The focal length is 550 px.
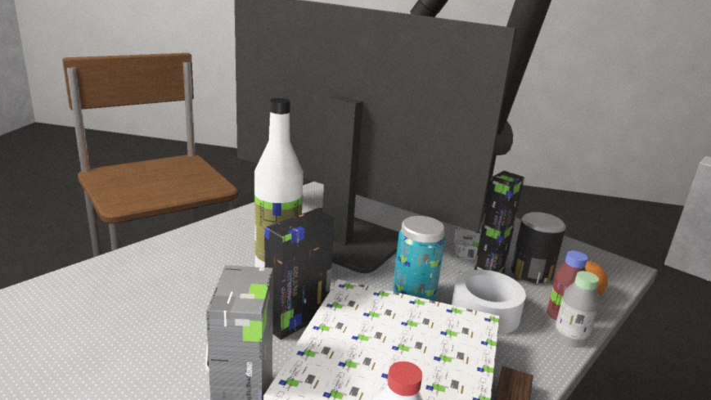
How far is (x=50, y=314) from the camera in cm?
80.1

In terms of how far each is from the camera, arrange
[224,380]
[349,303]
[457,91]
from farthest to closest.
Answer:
[457,91]
[349,303]
[224,380]

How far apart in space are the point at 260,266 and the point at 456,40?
0.472m

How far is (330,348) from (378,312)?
0.105m

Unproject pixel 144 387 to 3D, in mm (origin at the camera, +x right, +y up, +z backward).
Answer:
(-263, -233, -685)

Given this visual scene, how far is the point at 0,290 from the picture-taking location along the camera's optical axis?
84.4 cm

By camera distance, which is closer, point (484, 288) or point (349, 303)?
point (349, 303)

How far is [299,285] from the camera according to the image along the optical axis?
30.42 inches

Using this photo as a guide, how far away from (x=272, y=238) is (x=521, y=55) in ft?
1.958

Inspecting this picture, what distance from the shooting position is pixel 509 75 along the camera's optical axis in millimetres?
1040

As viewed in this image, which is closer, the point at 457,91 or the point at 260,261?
the point at 457,91

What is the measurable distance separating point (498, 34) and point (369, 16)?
214 mm

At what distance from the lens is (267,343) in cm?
64.4

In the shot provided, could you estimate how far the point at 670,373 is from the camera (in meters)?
1.870

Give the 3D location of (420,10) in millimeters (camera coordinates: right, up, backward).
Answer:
(162, 470, -1362)

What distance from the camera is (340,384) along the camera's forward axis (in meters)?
0.637

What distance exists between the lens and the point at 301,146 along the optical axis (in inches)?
41.00

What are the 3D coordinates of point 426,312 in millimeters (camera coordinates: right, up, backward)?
(100, -159, -775)

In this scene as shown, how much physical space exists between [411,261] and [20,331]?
561 mm

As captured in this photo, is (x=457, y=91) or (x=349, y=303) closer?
(x=349, y=303)

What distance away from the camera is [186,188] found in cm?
185.7

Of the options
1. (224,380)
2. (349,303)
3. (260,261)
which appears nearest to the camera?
(224,380)

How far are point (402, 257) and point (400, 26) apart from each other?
1.179 feet
